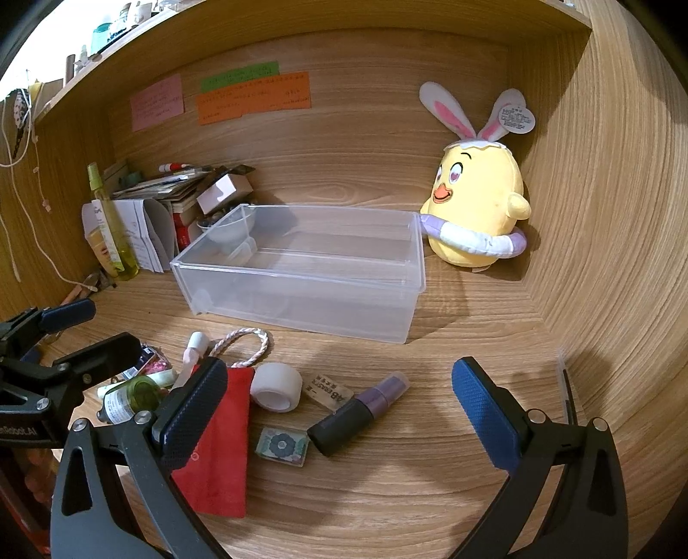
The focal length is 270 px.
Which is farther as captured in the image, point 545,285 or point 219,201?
point 219,201

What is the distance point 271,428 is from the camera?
0.612ft

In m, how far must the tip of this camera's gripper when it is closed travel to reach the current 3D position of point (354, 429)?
0.07

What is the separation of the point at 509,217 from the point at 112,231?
0.58 m

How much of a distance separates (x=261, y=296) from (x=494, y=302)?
0.891 ft

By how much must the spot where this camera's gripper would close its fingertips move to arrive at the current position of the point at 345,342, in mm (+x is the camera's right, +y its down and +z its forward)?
(6, 19, 130)

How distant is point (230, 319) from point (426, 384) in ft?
0.73

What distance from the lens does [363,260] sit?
37.2 centimetres

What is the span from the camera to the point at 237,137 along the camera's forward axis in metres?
0.38

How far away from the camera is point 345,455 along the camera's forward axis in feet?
0.55

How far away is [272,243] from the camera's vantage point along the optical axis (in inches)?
15.64

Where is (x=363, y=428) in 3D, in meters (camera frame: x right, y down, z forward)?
(0.018, 0.103, 0.171)

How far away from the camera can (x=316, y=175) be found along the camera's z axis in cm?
41.9

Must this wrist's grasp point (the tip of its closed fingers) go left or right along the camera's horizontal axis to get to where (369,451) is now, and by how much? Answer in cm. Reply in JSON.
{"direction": "right", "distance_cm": 2.2}

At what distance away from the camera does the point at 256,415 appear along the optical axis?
0.20 metres

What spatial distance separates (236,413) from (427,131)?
0.44 metres

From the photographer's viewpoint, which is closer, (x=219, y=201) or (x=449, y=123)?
(x=449, y=123)

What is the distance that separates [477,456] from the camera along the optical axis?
0.501 ft

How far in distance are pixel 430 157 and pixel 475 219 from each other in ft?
0.55

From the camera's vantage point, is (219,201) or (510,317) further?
(219,201)

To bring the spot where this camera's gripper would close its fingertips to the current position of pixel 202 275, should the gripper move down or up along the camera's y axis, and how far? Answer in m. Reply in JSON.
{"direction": "up", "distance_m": 0.047}

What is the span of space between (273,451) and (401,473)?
0.309 feet

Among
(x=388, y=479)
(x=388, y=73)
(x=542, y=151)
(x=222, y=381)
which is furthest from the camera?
(x=388, y=73)

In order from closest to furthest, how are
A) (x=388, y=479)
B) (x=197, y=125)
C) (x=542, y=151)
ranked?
1. (x=388, y=479)
2. (x=542, y=151)
3. (x=197, y=125)

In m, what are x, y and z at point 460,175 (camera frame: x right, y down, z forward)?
(0.148, -0.134, 0.278)

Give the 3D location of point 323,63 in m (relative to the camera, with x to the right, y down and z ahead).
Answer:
(-0.022, -0.339, 0.300)

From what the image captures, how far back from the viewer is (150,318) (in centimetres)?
29.0
